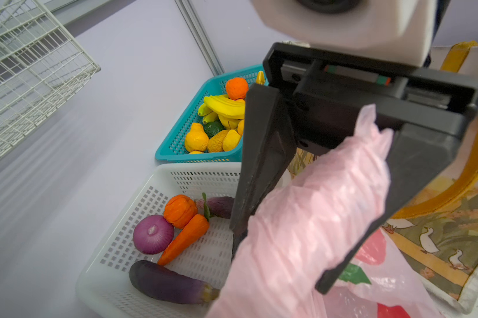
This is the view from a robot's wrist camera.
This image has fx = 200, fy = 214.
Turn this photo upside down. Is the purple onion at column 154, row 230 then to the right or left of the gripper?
right
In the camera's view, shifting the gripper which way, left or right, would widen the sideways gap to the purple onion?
right
